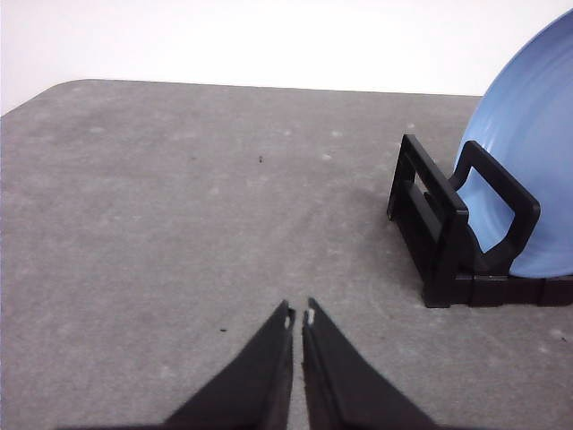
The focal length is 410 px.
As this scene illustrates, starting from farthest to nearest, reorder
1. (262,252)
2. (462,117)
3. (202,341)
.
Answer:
(462,117) > (262,252) > (202,341)

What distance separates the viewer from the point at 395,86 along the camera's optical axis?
69.5 centimetres

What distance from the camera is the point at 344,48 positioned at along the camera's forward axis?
66.4 centimetres

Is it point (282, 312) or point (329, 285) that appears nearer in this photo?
point (282, 312)

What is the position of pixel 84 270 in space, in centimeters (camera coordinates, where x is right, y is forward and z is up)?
(-15.6, 29.8, -4.1)

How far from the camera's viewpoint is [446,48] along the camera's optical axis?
66.3 cm

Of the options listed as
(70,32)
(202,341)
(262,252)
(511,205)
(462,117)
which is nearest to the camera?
(202,341)

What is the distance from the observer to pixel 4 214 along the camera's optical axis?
352 millimetres

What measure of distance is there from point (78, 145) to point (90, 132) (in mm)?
39

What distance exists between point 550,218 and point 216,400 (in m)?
0.29

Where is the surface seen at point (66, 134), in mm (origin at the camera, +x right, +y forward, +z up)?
(-280, 496, 96)

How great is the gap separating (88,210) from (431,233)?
0.954 feet

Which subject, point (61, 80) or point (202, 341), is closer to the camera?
point (202, 341)

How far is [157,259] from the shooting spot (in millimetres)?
312

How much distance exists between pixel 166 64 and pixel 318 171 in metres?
0.39

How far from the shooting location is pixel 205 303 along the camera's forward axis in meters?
0.28

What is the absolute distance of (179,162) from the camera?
0.45m

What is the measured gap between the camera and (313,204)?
387 millimetres

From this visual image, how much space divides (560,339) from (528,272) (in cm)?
4.7

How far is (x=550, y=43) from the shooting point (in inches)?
12.63

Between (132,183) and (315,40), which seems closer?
(132,183)

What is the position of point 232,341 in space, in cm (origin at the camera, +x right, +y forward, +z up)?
(-4.0, 25.0, -7.8)

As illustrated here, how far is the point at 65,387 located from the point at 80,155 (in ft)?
1.00
